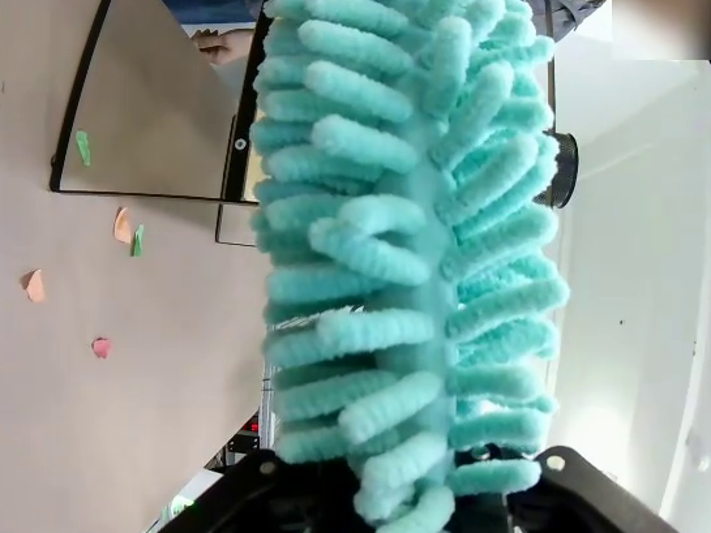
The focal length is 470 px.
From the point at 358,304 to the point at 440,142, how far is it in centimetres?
3.6

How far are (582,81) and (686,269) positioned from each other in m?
1.189

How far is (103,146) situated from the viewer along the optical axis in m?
0.371

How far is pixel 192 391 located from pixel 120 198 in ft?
1.123

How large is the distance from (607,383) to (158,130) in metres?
3.107

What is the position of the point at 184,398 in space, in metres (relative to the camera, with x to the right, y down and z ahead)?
(-0.241, 0.185, 0.620)

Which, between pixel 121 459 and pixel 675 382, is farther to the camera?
pixel 675 382

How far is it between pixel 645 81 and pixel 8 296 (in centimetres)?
275.5

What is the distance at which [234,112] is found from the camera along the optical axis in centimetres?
70.7

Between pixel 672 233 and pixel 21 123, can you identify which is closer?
pixel 21 123

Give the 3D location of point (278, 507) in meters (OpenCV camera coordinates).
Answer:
(-0.016, 0.050, 0.089)

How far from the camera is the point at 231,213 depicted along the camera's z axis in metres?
0.764

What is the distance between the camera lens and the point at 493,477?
8.3 cm

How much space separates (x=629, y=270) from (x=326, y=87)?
3.036 metres

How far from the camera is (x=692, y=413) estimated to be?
1.895 m

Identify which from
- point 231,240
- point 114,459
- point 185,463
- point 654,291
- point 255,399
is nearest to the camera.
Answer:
point 114,459

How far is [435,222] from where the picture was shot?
0.091m

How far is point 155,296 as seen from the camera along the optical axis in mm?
517

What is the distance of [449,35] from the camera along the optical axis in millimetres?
85

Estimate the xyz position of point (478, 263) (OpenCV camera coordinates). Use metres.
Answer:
(0.024, -0.001, 0.091)

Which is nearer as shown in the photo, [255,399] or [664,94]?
[255,399]

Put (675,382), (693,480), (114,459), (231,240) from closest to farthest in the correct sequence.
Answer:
(114,459) < (231,240) < (693,480) < (675,382)

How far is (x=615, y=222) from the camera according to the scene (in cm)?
278.0
